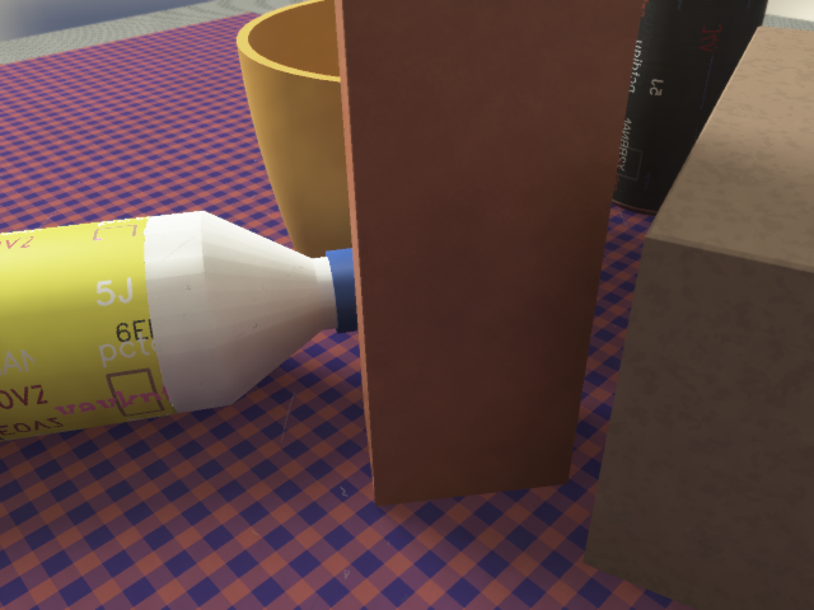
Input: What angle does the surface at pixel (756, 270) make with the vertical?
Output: Approximately 0°
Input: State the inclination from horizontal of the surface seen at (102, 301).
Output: Approximately 45°
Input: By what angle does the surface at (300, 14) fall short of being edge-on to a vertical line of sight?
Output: Approximately 2°
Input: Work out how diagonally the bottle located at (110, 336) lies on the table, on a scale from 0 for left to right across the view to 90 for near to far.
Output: Approximately 12°
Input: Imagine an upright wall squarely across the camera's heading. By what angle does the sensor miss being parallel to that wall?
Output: Approximately 35°
